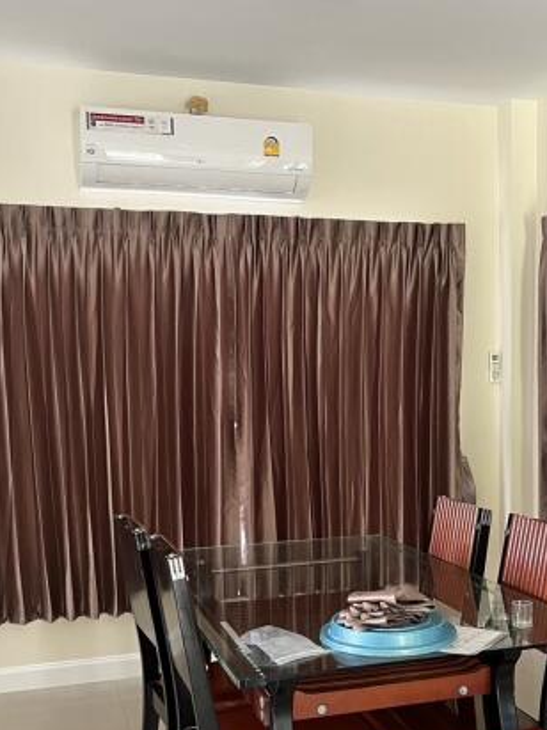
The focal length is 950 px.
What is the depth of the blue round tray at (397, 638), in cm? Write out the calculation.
Endpoints: (319, 639), (456, 632)
True size ~ 32.6 cm
Size in the image = sqrt((456 - 319)**2 + (639 - 632)**2) = 137 px
Depth = focal length * true size / size in the image = 950 * 32.6 / 137 = 226.1 cm
